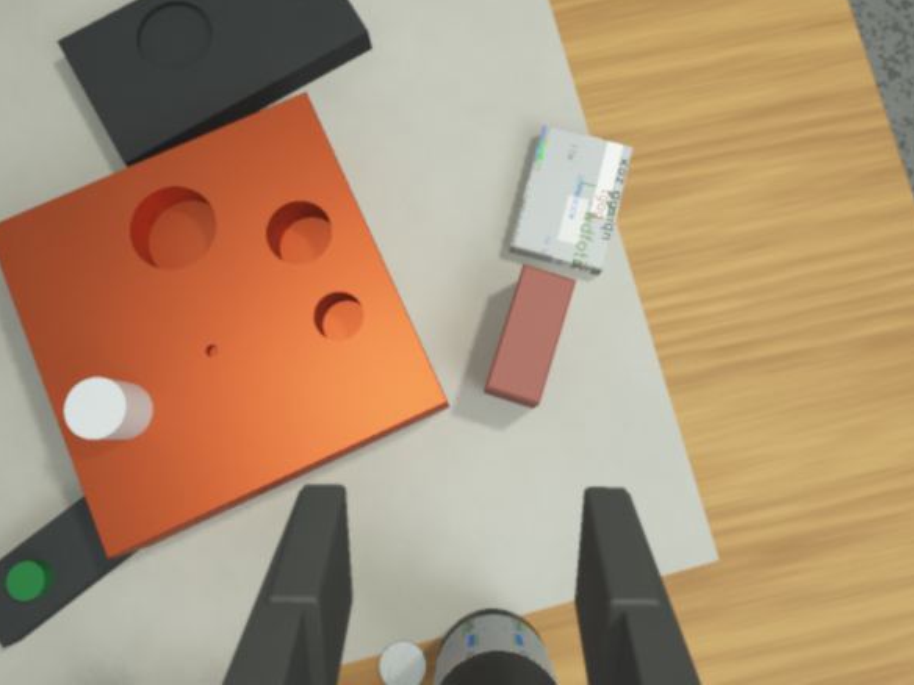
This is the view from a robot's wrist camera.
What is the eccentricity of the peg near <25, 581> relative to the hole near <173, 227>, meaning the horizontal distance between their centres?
around 17.1 cm

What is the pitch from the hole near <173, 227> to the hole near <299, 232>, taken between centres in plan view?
around 5.8 cm

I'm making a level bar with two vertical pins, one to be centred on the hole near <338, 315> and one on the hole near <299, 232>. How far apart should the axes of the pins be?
around 4.3 cm

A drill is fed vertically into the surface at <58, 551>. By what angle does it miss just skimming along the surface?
around 90 deg

